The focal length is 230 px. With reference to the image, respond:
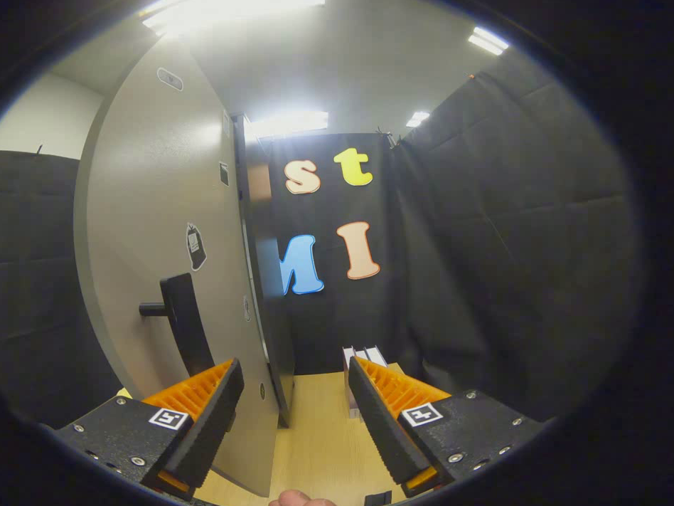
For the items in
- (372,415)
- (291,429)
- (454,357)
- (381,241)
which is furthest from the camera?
(381,241)

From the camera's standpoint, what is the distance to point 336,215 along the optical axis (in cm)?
98.9

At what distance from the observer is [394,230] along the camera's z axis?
102.4cm

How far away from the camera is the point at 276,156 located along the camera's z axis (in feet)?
3.230

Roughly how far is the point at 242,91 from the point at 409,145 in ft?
6.185

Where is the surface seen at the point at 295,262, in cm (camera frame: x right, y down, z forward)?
(-16.7, 4.3, 93.1)

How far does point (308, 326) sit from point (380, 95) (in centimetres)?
252.4

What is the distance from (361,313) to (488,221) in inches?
25.61

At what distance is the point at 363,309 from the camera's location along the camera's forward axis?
37.70 inches

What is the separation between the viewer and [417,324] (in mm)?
926

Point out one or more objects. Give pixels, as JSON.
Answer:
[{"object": "pale wooden table", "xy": [321, 439]}, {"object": "open cabinet door", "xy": [157, 232]}]

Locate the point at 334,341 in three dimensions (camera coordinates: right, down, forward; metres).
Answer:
(0.000, 0.426, 0.923)

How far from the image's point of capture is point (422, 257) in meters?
0.938

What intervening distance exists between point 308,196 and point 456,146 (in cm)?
66.6

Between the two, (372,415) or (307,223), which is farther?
(307,223)

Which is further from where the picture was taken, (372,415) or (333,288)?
(333,288)

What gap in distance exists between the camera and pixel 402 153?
100.2cm

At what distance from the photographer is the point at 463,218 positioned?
0.742 metres
